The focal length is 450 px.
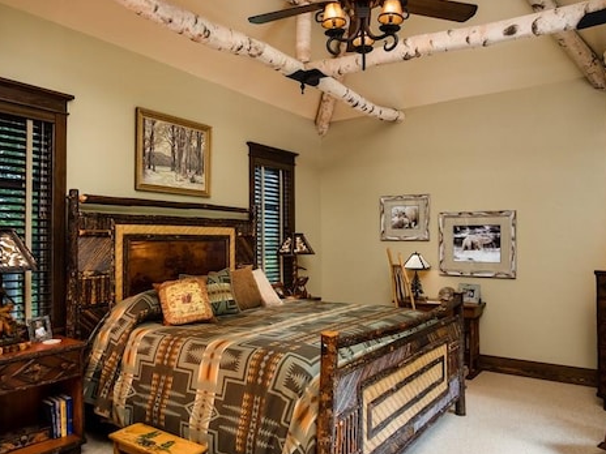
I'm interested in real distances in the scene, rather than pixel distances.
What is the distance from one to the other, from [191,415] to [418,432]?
4.97 feet

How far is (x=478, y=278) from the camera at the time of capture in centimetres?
548

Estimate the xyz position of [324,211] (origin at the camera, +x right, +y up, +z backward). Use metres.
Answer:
(0.31, 0.22, -6.66)

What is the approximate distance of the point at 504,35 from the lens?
12.2 ft

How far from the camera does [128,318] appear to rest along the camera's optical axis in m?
3.35

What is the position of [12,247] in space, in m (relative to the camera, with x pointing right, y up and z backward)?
(-1.82, -0.13, -2.79)

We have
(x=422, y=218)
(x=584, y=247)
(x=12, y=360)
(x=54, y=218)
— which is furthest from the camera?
(x=422, y=218)

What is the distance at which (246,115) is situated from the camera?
5415 millimetres

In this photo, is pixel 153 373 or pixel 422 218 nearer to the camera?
pixel 153 373

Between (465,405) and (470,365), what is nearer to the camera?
(465,405)

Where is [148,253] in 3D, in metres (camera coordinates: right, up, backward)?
(-1.40, -0.24, -4.05)

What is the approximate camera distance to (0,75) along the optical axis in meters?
3.19

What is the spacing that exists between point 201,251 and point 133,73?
1.77 meters

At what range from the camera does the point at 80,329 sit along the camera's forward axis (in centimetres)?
351

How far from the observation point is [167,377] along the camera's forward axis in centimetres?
285

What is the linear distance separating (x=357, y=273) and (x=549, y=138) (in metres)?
2.84

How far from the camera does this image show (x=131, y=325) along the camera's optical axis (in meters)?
3.31

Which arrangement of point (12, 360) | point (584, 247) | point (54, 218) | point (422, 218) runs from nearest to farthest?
point (12, 360)
point (54, 218)
point (584, 247)
point (422, 218)

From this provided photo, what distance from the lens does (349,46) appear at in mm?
3092

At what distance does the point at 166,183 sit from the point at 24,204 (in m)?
1.31

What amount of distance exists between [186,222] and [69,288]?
4.22 feet

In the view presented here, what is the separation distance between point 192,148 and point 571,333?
14.7ft

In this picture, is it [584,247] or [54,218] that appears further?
[584,247]
